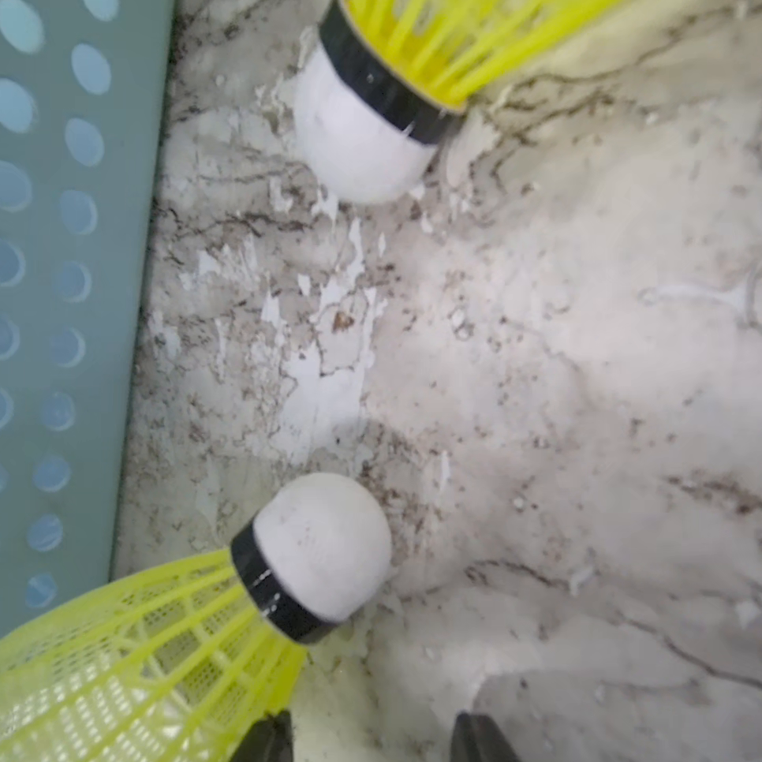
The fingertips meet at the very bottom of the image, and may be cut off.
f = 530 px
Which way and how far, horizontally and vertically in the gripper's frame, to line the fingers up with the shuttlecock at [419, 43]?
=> right 0.9 cm, up 10.4 cm
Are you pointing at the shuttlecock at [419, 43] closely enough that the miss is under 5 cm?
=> no
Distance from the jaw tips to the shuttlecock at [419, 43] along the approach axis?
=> 3.6 cm
